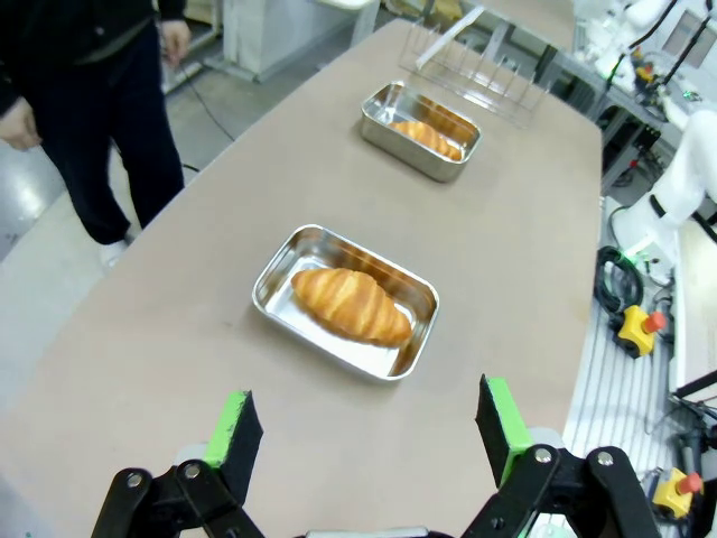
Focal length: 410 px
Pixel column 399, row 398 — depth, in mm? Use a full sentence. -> Pixel column 399, row 398 has a depth from the camera of 439mm.
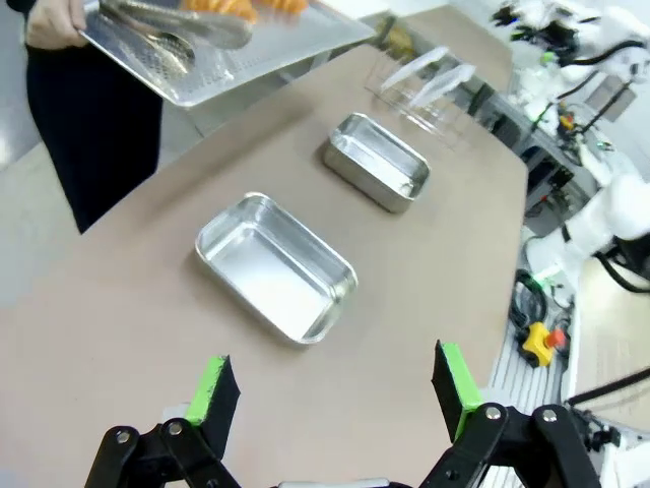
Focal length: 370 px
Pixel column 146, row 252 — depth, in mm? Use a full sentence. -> Pixel column 146, row 252 has a depth from the camera of 427mm.
